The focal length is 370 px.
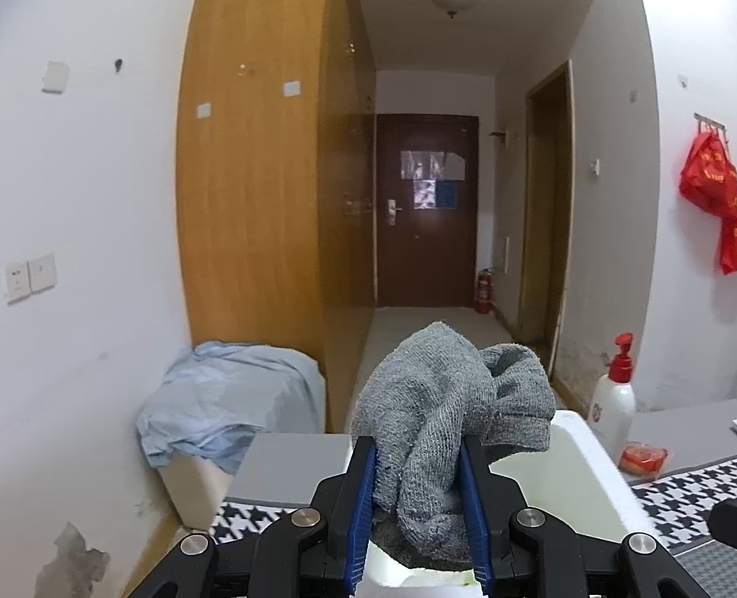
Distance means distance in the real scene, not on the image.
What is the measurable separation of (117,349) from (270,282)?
2.001ft

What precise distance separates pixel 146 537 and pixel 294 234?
3.923 feet

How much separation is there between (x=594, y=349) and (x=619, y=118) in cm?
113.3

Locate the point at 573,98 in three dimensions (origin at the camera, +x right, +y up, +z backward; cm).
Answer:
(109.0, 118.7, -166.7)

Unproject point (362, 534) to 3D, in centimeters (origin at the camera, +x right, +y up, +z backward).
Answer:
(-0.3, -5.6, -7.7)

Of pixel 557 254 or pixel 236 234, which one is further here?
pixel 557 254

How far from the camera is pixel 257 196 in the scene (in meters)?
1.293

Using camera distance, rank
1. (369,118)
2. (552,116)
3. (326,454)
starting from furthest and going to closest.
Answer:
(369,118) → (552,116) → (326,454)

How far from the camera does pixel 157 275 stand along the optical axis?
1213mm

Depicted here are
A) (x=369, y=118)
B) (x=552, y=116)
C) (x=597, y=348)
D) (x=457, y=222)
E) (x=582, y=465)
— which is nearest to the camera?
(x=582, y=465)

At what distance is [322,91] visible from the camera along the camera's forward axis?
124.0 centimetres

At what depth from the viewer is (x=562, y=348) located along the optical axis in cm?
196.0

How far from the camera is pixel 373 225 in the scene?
369.3cm

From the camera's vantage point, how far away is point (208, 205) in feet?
4.304

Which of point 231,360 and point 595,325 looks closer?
point 231,360

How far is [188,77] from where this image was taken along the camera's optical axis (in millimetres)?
1187

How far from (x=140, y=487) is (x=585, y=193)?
232.4cm

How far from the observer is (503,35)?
227.9 cm

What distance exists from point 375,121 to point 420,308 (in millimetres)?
1988

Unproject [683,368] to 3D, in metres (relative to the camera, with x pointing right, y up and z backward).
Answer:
(1.350, -0.254, -1.170)

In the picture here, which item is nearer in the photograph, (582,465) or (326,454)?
(582,465)

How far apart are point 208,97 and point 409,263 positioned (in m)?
2.823

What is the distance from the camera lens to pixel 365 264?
300.1 cm
